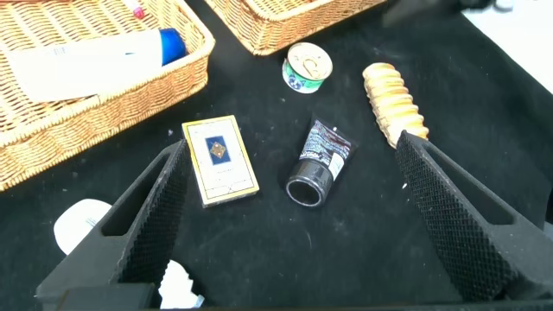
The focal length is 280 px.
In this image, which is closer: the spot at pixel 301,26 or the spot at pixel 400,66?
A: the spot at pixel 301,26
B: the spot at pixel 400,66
A: the spot at pixel 301,26
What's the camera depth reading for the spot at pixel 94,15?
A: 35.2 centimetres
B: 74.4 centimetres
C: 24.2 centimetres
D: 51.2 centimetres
A: 35.2 centimetres
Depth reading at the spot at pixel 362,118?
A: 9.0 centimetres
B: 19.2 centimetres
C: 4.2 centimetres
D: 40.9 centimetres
D: 40.9 centimetres
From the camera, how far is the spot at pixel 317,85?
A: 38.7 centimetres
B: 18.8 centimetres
A: 38.7 centimetres
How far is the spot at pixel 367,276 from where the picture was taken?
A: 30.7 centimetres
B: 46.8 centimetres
A: 30.7 centimetres
